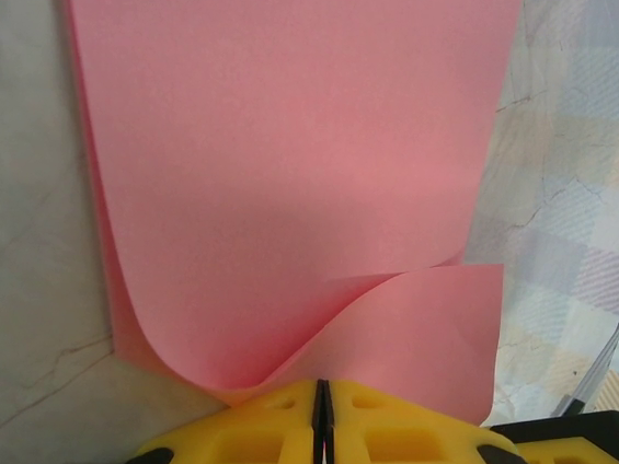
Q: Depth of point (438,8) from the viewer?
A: 85 mm
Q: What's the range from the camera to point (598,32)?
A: 154 mm
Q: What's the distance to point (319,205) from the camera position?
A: 77 mm
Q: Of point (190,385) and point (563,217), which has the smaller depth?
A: point (190,385)
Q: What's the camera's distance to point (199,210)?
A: 60 mm
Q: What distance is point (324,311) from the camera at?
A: 87 mm
